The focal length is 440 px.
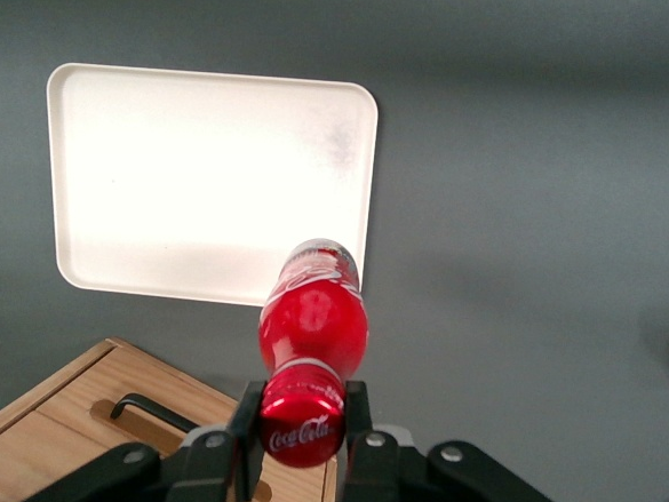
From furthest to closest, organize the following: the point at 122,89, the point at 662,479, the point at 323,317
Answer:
1. the point at 662,479
2. the point at 122,89
3. the point at 323,317

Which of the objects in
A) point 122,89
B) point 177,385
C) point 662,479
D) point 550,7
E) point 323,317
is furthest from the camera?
point 662,479

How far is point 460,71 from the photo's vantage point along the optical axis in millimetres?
484

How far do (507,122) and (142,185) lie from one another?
1.407ft

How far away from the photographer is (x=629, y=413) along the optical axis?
56.4 centimetres

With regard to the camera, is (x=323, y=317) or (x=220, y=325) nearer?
(x=323, y=317)

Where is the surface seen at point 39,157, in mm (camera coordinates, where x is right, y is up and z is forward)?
(-355, 113, 520)

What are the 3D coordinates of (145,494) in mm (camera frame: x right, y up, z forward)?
(-42, -55, 96)

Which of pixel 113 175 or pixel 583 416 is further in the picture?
pixel 583 416

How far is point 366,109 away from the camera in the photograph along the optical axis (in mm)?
494

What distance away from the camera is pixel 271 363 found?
18.3 centimetres

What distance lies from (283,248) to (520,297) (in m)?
0.295

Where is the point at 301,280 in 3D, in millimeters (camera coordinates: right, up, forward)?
(-16, -14, 211)

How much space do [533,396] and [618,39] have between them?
0.425m

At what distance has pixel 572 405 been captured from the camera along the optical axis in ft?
1.853

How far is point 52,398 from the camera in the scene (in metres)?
0.429

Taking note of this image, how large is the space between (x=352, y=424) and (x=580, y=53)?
511 millimetres

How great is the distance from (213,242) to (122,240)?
11.4cm

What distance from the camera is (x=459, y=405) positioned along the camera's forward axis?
570mm

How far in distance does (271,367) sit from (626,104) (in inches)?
19.88

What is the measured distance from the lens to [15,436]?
14.83 inches

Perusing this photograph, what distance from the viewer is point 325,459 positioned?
0.136 m

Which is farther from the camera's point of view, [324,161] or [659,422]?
[659,422]
